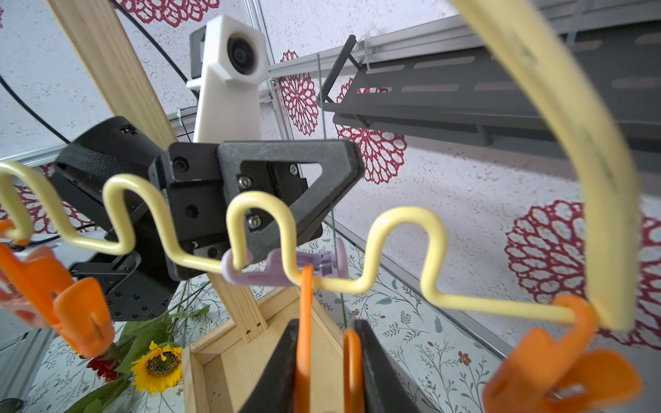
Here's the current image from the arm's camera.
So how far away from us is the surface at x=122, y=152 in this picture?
around 0.157 meters
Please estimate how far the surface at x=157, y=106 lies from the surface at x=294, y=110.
around 0.468 meters
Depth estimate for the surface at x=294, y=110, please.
around 0.699 meters
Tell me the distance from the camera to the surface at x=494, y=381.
around 0.091 meters
